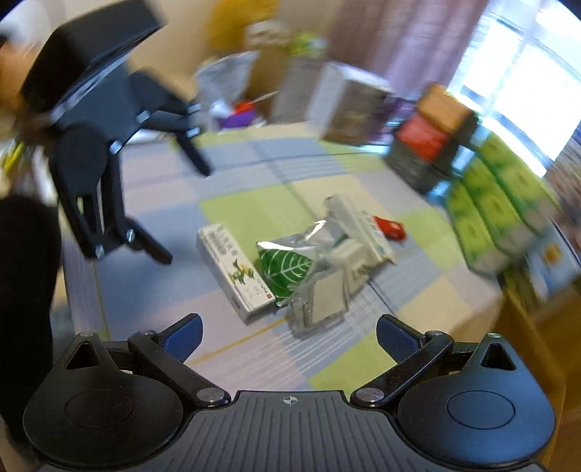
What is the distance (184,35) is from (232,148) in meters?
1.233

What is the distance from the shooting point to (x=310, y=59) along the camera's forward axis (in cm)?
118.9

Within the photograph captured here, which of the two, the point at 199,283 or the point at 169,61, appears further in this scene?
the point at 169,61

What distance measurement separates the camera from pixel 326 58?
1.250 metres

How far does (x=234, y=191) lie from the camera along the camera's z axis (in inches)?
16.68

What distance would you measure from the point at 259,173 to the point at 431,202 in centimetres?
44.6

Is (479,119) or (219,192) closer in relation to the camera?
(219,192)

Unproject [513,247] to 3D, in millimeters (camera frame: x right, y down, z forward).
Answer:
(468, -8, 430)

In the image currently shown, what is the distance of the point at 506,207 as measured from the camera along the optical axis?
416mm

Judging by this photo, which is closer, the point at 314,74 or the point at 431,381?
the point at 431,381

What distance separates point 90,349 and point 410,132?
0.685m

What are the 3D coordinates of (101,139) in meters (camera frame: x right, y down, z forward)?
(-0.121, -0.072, 0.133)

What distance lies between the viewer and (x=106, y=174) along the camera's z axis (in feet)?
0.462

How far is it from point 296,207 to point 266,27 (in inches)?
53.67

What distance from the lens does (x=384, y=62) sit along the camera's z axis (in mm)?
1276

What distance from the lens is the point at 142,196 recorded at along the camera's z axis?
0.353 metres

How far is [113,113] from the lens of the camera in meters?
0.140

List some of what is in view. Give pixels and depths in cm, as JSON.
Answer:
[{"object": "stacked green boxes", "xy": [498, 214], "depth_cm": 43.6}]
